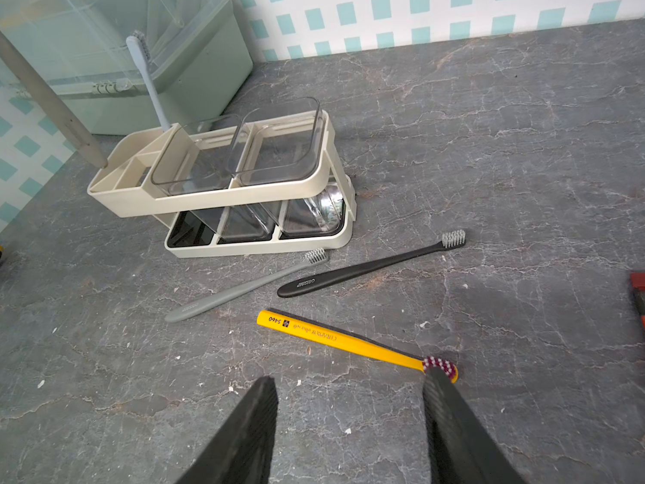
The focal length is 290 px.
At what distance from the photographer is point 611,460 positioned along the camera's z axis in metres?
0.16

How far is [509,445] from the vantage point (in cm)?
18.4

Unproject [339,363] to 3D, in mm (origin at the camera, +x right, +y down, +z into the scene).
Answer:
(15, 95, 246)

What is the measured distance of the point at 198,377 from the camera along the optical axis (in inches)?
11.19

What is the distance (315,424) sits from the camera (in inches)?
9.07

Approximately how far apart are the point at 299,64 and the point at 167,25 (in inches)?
8.18

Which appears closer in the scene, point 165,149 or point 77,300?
point 165,149

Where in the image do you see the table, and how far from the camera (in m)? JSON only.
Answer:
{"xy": [520, 161], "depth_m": 0.281}

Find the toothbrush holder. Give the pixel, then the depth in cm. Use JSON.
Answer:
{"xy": [223, 199], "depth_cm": 25.7}

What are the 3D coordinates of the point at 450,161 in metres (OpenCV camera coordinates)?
(0.143, -0.084, 0.310)

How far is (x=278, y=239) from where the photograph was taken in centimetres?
31.2

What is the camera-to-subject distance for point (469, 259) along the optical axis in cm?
25.1

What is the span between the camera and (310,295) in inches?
11.33

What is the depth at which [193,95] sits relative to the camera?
449 mm

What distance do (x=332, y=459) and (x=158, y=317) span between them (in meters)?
0.23

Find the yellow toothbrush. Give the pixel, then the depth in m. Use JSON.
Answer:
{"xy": [332, 339], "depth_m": 0.253}

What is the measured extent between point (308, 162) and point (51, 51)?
47.4 cm

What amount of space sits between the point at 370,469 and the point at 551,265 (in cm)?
20.3

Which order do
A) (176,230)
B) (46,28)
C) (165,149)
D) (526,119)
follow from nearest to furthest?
(165,149), (526,119), (176,230), (46,28)

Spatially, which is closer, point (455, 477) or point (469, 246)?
point (455, 477)
